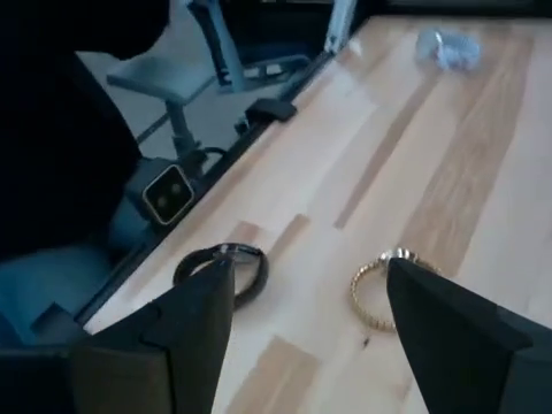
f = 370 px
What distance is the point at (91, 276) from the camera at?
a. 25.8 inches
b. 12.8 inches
a.
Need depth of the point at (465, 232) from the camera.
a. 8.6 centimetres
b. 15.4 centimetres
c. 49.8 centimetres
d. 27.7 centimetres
d.
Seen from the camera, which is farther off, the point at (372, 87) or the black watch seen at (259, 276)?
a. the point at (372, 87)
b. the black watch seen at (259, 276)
a.
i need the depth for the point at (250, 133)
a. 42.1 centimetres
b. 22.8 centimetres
a.
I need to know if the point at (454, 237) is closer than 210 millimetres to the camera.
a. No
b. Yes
a.
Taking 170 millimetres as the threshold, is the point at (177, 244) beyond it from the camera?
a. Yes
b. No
a.
